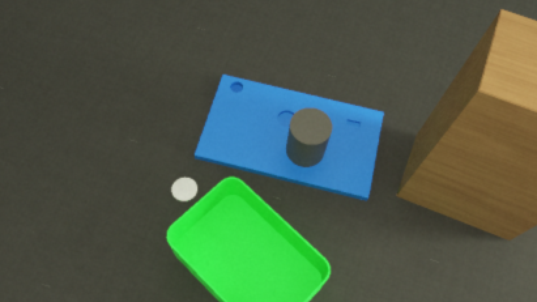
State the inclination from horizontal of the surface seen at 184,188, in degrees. around 0 deg
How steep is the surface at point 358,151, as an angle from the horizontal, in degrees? around 0 deg
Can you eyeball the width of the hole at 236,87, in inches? around 0.6 in
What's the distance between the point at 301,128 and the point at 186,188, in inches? around 5.1 in
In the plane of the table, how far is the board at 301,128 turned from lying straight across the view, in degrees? around 14 deg
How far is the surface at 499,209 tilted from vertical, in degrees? around 0 deg
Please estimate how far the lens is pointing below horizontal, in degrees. around 63 deg
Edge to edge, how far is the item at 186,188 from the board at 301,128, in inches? around 0.9 in
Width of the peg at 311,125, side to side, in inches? around 1.6 in
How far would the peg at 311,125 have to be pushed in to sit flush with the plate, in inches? around 1.9 in
